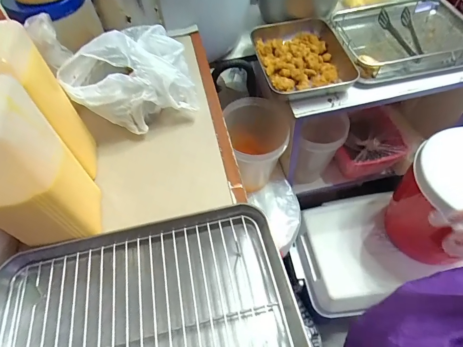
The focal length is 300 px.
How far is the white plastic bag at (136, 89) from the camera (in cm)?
43.5
